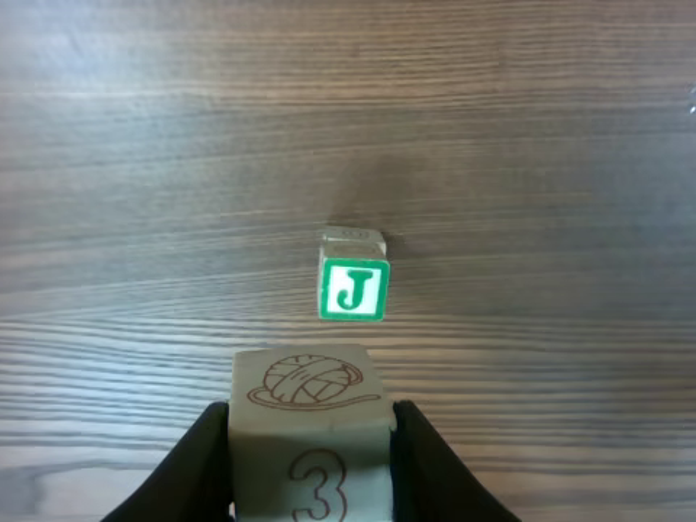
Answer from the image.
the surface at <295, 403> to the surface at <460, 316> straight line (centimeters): 21.6
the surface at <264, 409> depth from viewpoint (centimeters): 8.6
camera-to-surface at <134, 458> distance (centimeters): 30.4
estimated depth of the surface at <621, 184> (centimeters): 27.3
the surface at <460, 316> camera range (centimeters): 29.0
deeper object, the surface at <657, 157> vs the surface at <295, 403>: surface at <657, 157>
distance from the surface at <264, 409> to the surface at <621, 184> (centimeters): 26.1
